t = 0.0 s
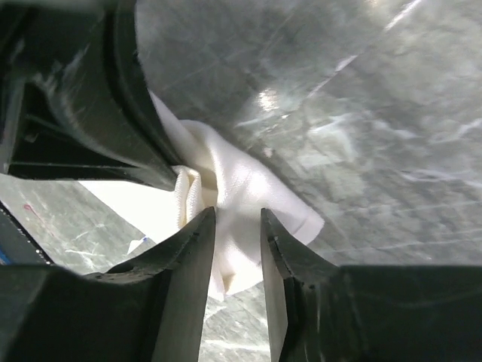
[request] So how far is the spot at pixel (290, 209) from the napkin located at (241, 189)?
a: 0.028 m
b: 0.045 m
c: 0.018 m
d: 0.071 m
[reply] a
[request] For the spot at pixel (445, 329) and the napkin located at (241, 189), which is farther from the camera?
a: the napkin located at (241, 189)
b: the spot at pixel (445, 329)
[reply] a
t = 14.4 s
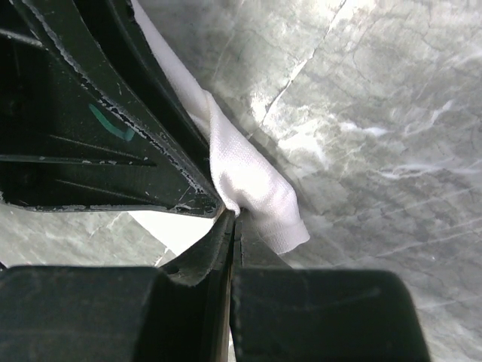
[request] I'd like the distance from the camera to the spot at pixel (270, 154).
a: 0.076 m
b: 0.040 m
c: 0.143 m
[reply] c
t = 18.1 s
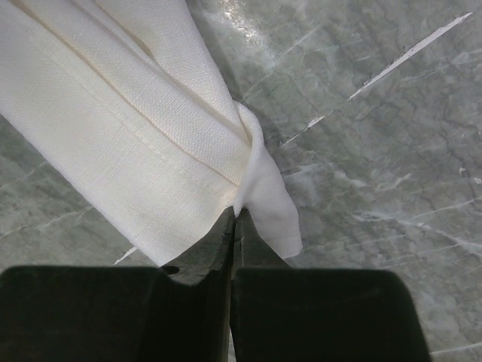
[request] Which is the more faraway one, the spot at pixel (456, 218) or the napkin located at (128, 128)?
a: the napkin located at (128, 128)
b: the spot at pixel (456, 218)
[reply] b
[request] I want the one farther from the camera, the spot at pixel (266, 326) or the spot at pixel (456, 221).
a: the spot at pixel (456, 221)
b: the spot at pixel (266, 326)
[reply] a
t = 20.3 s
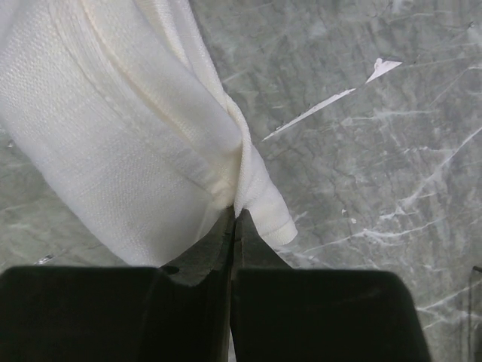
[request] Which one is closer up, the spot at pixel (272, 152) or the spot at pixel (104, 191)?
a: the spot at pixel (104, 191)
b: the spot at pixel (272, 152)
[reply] a
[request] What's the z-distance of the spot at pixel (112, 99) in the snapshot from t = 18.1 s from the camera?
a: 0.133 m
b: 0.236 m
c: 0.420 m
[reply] a
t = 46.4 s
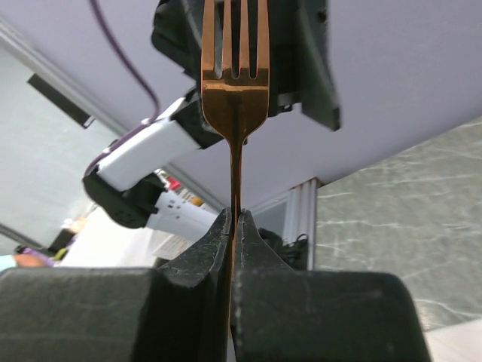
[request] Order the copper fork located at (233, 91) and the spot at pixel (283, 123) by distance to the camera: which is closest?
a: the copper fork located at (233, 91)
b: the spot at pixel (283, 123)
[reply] a
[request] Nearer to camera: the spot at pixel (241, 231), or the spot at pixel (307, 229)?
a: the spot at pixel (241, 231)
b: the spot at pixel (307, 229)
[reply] a
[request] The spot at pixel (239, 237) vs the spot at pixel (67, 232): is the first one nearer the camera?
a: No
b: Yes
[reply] b
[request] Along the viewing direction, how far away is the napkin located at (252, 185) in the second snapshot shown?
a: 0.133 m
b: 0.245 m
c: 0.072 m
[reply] a
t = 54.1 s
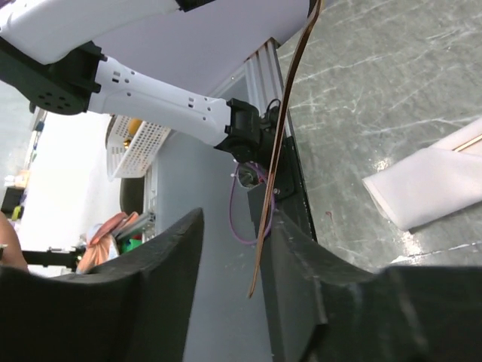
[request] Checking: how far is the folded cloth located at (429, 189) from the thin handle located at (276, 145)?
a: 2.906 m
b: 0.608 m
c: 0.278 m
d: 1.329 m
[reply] c
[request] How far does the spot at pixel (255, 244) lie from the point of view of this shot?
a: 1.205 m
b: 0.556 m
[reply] b
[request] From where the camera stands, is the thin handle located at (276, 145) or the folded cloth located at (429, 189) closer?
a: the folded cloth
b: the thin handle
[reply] a
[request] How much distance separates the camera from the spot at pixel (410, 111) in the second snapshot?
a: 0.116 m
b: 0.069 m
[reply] a
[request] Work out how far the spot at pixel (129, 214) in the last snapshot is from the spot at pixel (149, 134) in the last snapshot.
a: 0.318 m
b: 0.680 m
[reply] a
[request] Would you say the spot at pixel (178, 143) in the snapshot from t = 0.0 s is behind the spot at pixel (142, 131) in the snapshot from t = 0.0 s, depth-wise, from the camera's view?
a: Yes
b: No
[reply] a
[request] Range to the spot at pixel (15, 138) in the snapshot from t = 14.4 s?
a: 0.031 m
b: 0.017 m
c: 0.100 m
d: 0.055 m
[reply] c
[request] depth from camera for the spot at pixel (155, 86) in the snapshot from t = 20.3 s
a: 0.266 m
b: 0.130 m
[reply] b
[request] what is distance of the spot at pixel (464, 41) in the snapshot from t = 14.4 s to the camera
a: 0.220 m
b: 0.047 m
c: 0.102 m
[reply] c
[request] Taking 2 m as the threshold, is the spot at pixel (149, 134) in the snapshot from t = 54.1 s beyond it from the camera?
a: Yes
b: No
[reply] b
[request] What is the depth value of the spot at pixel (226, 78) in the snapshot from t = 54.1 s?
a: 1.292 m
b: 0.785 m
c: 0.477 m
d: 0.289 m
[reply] b
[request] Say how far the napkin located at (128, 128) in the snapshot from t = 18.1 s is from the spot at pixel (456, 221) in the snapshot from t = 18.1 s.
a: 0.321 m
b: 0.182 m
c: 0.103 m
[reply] b
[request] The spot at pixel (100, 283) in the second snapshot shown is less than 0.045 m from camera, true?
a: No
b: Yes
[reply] b
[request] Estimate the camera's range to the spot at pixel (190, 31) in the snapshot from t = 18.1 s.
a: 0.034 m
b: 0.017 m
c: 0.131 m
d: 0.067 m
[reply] c
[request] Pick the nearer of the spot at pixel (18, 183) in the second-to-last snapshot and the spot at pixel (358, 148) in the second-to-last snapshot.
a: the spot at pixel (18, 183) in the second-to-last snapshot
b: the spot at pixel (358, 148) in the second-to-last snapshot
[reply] b
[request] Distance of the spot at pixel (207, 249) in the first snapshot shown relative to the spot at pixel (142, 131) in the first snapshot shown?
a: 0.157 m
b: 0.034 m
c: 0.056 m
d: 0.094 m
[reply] c
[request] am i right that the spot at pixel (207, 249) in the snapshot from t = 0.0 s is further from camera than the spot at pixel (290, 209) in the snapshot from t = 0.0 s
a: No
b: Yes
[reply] a
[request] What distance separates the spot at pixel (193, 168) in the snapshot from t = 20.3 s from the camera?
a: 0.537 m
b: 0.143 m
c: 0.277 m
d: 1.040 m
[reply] b
